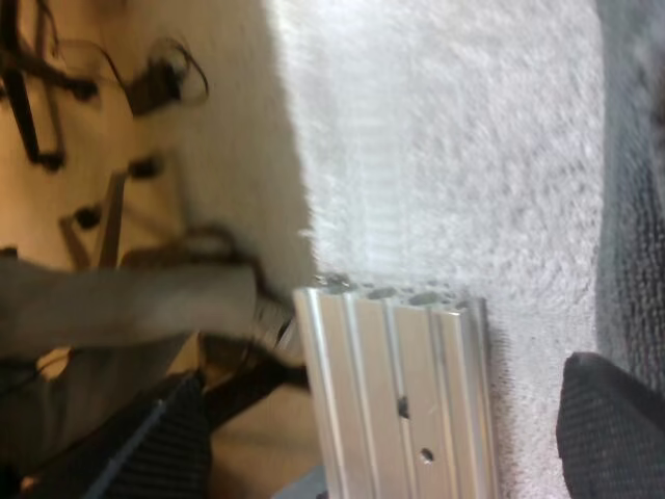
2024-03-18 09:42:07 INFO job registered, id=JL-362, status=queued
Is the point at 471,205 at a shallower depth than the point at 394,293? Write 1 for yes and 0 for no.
1
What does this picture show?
A silver grooved metal piece lies on a fluffy pale cloth, with dark gripper fingers at the lower edges and a blurry floor with chair legs and cables to the left.
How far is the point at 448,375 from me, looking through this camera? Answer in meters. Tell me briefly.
Estimated at 0.229 m.
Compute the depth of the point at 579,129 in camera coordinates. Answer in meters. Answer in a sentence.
That's 0.169 m.
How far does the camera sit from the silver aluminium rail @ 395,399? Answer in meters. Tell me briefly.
0.242 m from the camera.
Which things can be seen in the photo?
Grooved metal piece, pale cloth, dark gripper fingers, floor, chair legs, cables
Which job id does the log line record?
The log line records the job id JL-362.
